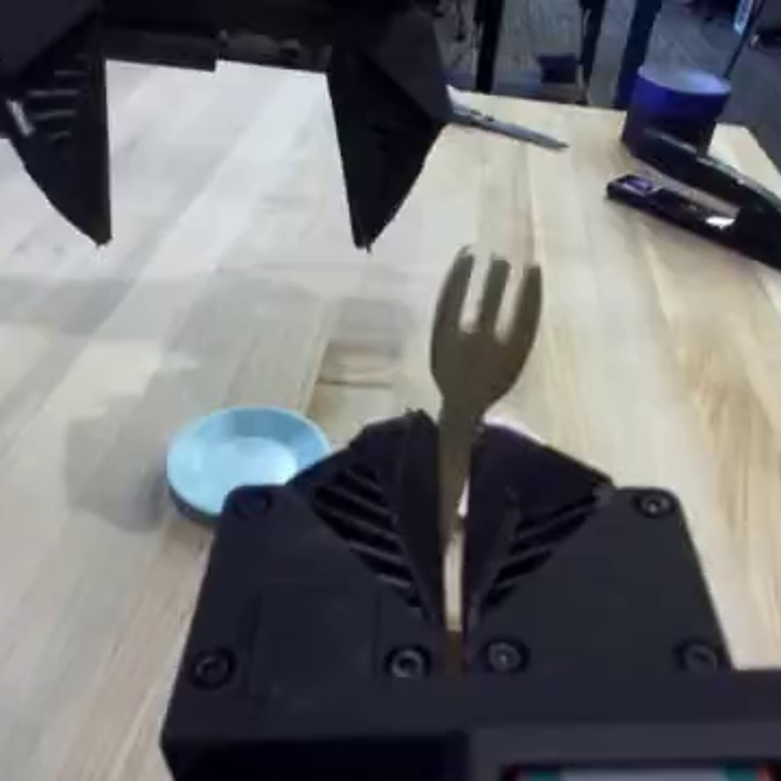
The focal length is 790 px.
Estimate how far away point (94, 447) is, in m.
0.401
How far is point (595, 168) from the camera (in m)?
0.785
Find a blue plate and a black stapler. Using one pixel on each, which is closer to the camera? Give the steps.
Blue plate: pixel (246, 445), depth ~ 40.9 cm
Black stapler: pixel (723, 207), depth ~ 69.2 cm
Compare the depths: 40.9 < 69.2
Answer: blue plate
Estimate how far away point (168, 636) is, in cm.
32.1
